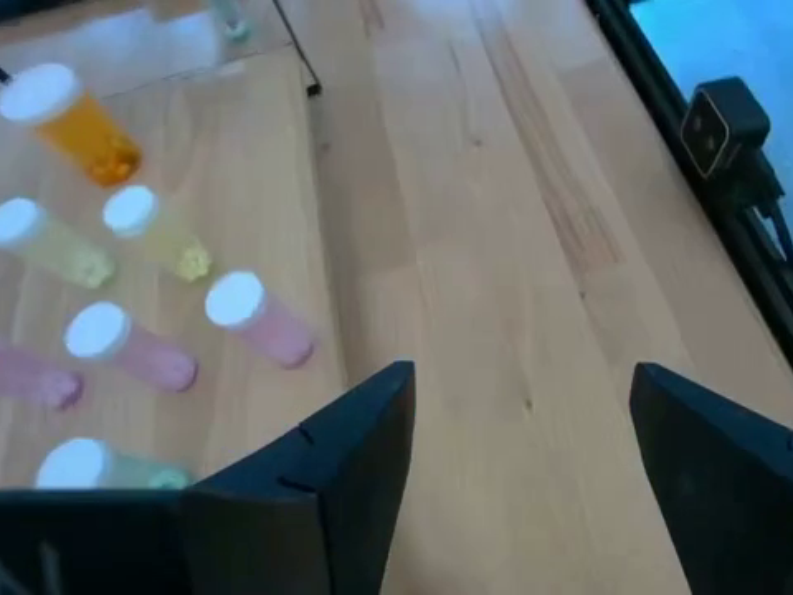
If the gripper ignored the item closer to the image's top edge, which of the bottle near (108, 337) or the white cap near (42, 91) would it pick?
the bottle
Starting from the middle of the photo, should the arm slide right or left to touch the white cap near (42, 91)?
left
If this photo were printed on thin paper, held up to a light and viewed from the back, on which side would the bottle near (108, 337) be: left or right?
right
